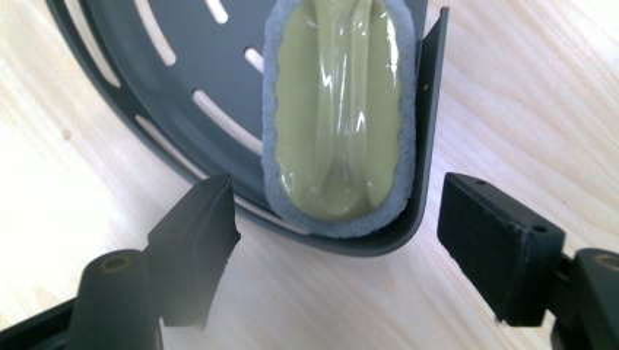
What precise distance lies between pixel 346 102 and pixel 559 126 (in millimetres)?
137

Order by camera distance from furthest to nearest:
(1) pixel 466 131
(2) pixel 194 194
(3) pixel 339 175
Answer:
(1) pixel 466 131 > (3) pixel 339 175 > (2) pixel 194 194

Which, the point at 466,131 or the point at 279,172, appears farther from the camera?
the point at 466,131

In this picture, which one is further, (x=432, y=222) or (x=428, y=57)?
(x=432, y=222)

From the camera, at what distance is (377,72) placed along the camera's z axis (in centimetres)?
14.8

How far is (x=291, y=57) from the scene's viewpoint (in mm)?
150

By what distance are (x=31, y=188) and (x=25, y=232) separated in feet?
0.092

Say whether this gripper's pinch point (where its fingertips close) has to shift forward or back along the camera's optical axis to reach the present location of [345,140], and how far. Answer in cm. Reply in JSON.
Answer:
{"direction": "forward", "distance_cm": 3.2}

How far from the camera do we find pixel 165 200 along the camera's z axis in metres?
0.195

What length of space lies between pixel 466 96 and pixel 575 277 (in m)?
0.147

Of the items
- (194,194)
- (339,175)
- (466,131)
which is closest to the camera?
(194,194)

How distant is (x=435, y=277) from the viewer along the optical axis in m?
0.188

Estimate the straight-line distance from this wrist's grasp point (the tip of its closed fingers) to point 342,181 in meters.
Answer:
0.036

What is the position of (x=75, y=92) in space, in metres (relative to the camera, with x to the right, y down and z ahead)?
(-0.146, -0.051, 0.196)

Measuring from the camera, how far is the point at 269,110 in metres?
0.162

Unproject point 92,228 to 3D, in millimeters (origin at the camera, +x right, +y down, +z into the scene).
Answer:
(-136, 34, 198)

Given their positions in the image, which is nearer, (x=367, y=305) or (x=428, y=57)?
(x=428, y=57)

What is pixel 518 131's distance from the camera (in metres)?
0.186

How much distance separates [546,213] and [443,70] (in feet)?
0.341

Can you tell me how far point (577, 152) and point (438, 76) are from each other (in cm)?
10.8

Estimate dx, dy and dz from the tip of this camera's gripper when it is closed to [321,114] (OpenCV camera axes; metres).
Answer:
(-0.003, -0.034, 0.032)

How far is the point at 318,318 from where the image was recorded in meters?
0.192

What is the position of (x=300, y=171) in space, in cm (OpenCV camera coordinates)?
(-0.4, -0.2, 15.1)

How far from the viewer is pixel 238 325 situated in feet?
0.639

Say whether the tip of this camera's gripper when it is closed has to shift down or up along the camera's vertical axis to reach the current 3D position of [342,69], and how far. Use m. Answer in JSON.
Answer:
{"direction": "up", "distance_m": 0.054}

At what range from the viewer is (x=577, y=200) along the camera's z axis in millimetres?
185

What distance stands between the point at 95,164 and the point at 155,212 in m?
0.048
